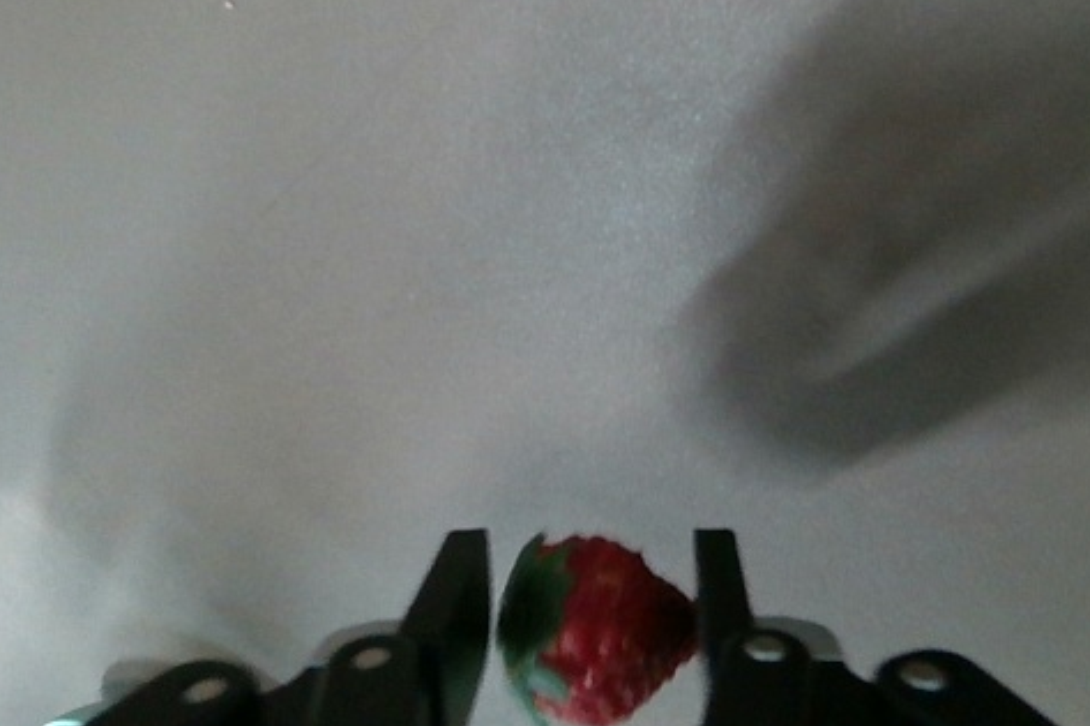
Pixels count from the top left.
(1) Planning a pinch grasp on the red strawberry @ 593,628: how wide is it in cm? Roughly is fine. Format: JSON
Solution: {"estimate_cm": 3}
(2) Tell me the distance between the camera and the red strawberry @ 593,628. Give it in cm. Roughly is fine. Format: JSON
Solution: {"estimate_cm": 14}
